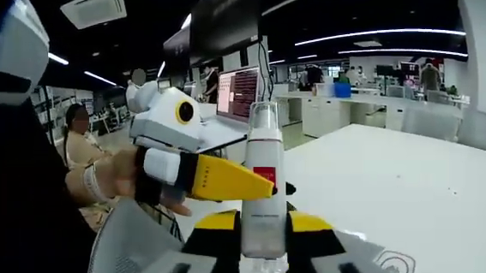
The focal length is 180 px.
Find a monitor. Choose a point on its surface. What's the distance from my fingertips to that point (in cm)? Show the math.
Where the fingertips would meet: pixel (280, 205), depth ≈ 12.8 cm
Monitor: pixel (237, 85), depth ≈ 72.8 cm
Forward = object depth − fingertip depth = 72.8 − 12.8 = 60.0 cm
Right of the fingertips ≈ -12.7 cm
Down from the fingertips ≈ -25.3 cm
Distance = √(forward² + right² + down²) = √(60.0² + (-12.7)² + (-25.3)²) = 66.3 cm
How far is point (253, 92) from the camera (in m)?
0.64
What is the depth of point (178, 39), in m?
1.29
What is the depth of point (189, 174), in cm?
11.1
